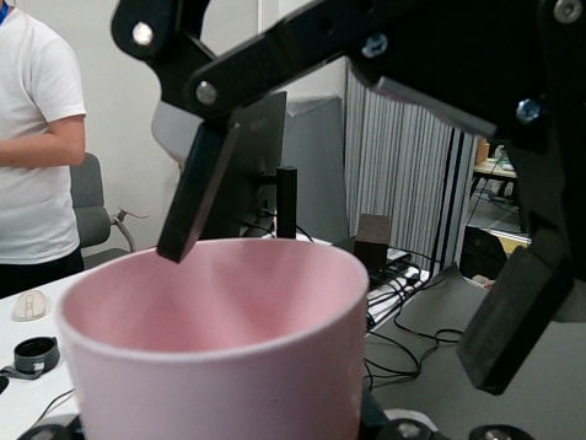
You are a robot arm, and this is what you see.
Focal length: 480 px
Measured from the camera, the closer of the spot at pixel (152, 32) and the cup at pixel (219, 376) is the cup at pixel (219, 376).
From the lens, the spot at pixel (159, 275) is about 13cm away.
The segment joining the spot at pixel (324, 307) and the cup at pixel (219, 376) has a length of 6cm.
